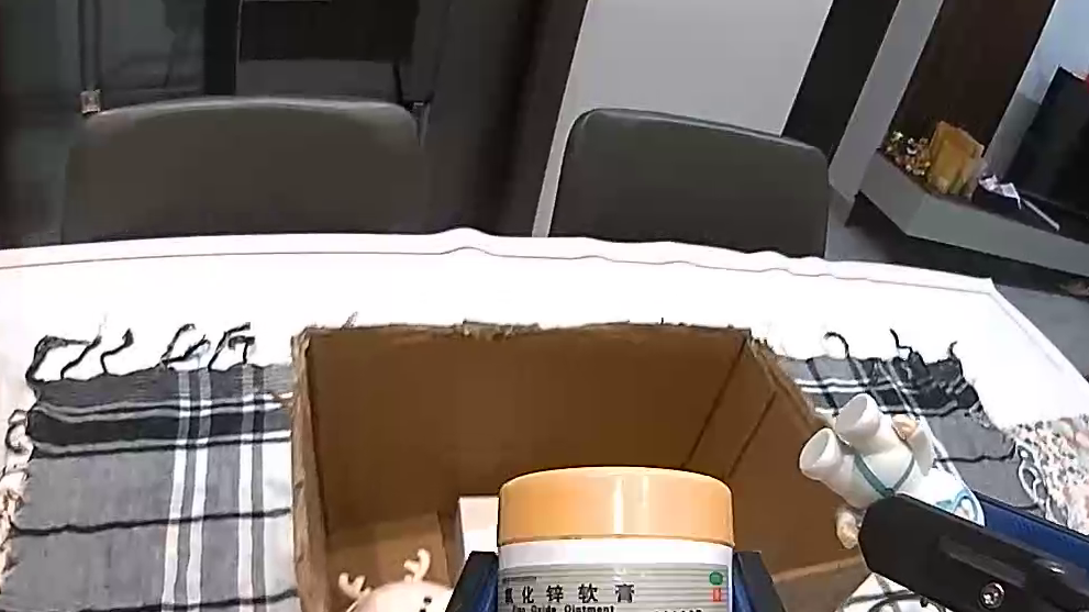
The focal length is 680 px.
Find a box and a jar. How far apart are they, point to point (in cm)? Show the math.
Box: at (534, 424), depth ~ 35.4 cm
Jar: at (617, 605), depth ~ 9.2 cm
Gap in the image plane ~ 4.5 cm
Depth gap = 35.4 - 9.2 = 26.2 cm
Distance = sqrt(gap in the image plane**2 + depth gap**2) = sqrt(4.5**2 + 26.2**2) = 26.6 cm
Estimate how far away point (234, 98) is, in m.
0.523
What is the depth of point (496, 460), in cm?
36.3
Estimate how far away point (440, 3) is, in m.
1.351
